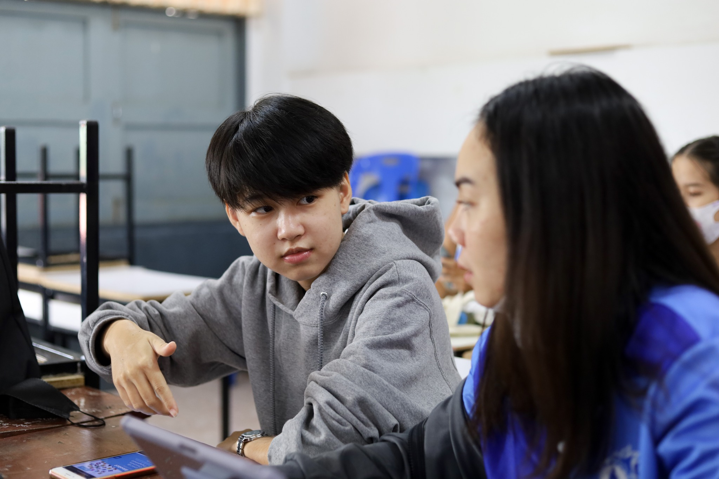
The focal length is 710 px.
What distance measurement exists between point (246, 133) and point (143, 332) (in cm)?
36

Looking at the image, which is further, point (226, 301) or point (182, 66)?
point (182, 66)

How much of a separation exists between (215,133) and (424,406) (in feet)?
1.71

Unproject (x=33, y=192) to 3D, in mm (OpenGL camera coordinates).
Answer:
(-588, 84, -1283)

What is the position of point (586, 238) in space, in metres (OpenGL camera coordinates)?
(0.19, 0.00, -0.60)

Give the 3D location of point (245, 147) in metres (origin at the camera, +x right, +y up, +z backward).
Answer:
(-0.17, 0.13, -1.04)

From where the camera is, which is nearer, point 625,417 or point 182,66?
point 625,417

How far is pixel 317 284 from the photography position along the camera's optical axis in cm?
110

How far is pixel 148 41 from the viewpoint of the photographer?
14.3 feet

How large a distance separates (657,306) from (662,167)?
122 millimetres

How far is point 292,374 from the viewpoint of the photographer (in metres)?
1.18

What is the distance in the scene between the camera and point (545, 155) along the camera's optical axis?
61 centimetres

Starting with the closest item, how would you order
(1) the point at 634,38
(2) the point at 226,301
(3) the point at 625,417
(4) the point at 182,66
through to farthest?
1. (3) the point at 625,417
2. (2) the point at 226,301
3. (1) the point at 634,38
4. (4) the point at 182,66

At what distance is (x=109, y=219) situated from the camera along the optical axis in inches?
169

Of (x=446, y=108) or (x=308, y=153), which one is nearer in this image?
(x=308, y=153)

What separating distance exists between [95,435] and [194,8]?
3850 millimetres

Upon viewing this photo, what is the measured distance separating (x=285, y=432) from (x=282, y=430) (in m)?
0.02

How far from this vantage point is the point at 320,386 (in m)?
0.91

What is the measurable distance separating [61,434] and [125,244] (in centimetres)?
341

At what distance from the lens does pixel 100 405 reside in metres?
1.20

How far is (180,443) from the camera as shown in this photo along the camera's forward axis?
59cm

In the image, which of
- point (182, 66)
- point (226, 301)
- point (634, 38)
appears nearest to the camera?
point (226, 301)

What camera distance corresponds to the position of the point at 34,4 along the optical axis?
3904mm
